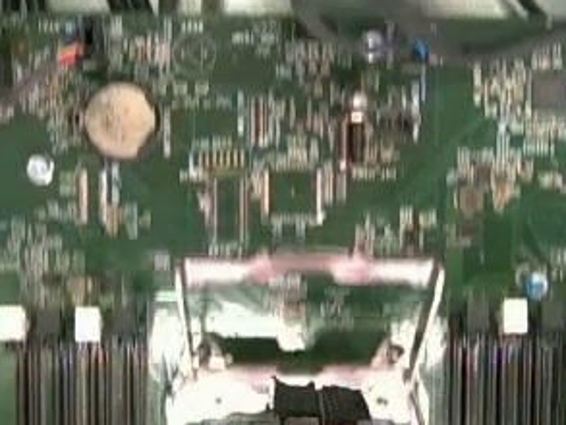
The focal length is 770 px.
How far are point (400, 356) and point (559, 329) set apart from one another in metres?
0.045

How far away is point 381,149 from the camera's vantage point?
8.77 inches

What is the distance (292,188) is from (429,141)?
0.138 feet

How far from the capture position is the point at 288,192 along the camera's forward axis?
8.82 inches

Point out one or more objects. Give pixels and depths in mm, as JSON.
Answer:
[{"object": "round coin battery", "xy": [118, 122], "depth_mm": 214}, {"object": "green motherboard", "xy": [296, 155], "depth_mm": 223}]

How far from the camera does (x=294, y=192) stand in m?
0.224

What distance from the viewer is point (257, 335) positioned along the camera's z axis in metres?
0.226

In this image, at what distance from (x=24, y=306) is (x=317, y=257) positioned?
0.284 feet

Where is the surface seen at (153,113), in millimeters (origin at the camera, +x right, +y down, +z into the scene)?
(-36, -28, 213)

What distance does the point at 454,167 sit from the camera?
0.224 meters

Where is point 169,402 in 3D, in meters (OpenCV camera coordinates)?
(-0.033, 0.055, 0.229)

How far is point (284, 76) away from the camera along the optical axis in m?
0.219

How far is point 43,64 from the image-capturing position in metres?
0.199

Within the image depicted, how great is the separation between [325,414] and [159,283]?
93mm

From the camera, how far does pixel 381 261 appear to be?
0.745 ft
